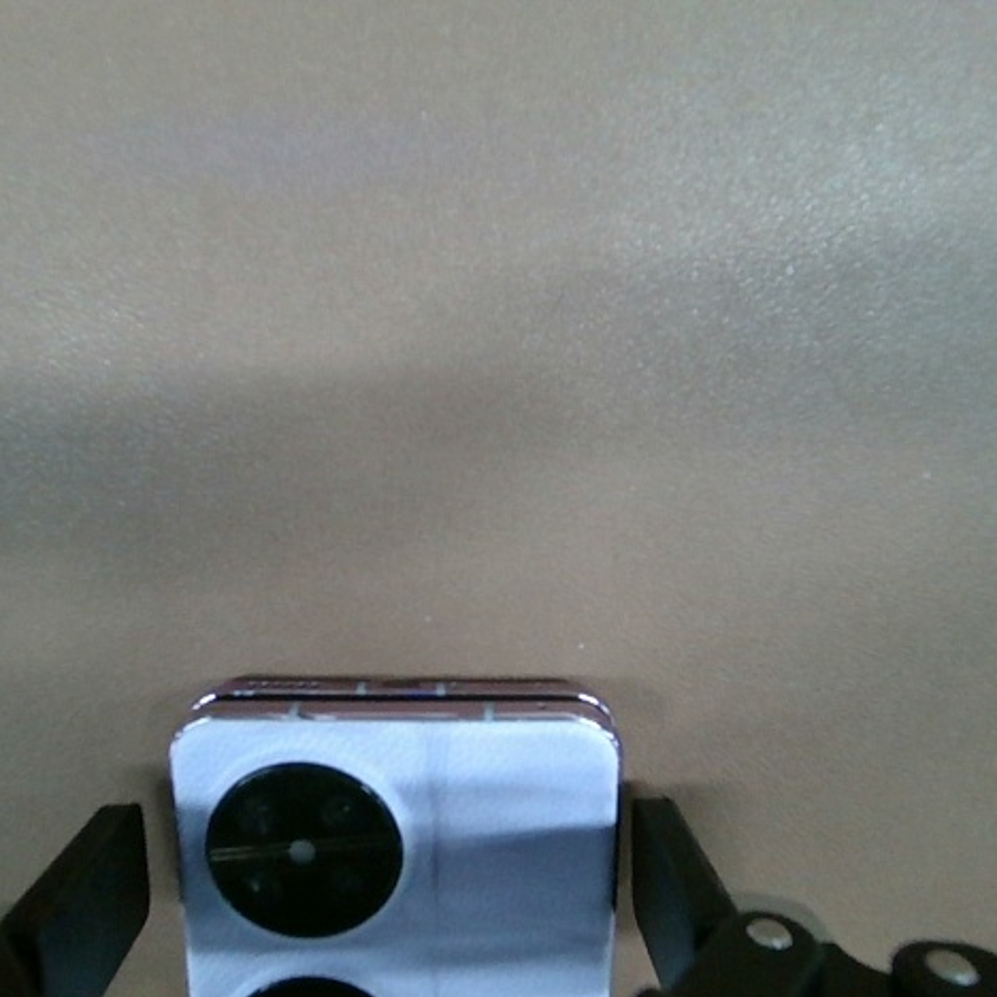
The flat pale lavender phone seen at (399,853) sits 35 millimetres from the gripper's fingertips.
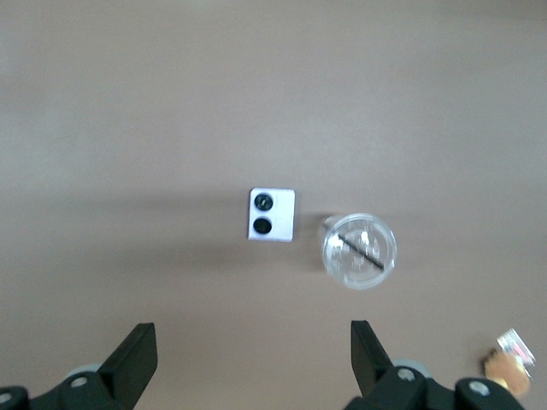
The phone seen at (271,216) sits 400 millimetres from the gripper's fingertips.
